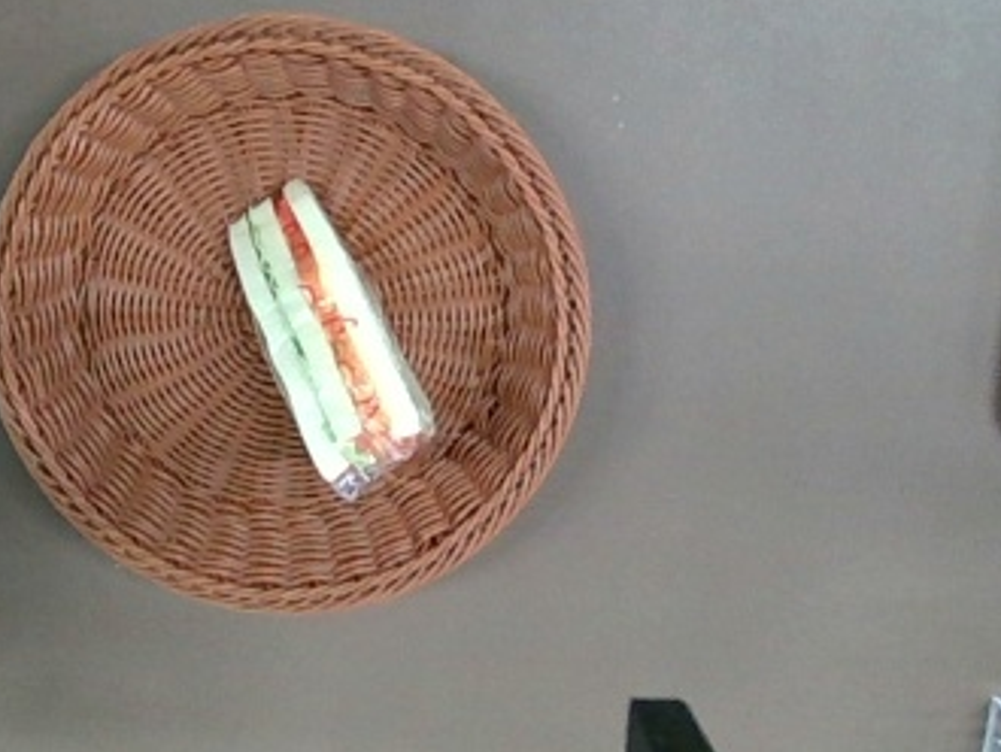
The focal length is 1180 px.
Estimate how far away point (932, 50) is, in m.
0.590
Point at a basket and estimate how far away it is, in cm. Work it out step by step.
Position in the image: (144, 413)
Edge pixels: (285, 16), (285, 611)
Apparent size = 611 - 16 = 595 px
True size ≈ 29.1 cm
Depth = focal length * true size / apparent size = 1180 * 29.1 / 595 = 57.7 cm
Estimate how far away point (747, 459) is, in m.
0.636
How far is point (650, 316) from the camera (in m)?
0.620
